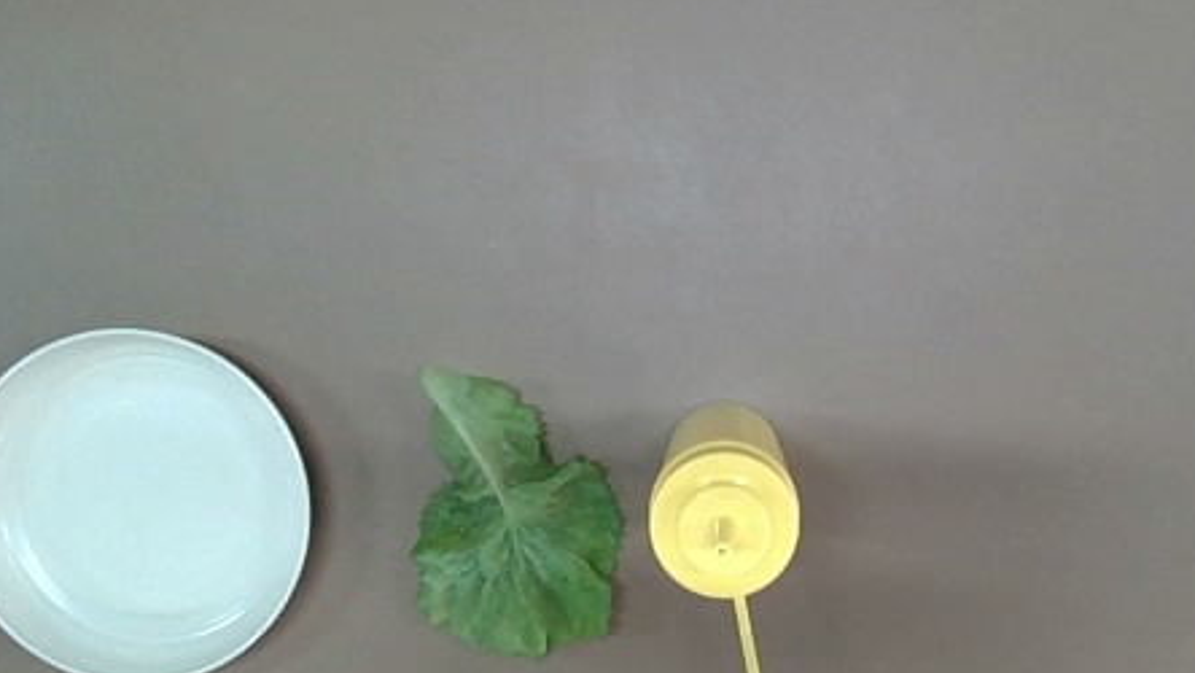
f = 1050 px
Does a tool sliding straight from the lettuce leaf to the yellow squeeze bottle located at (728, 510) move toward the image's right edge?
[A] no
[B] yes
B
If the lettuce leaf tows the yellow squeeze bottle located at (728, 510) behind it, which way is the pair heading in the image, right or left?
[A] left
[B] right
A
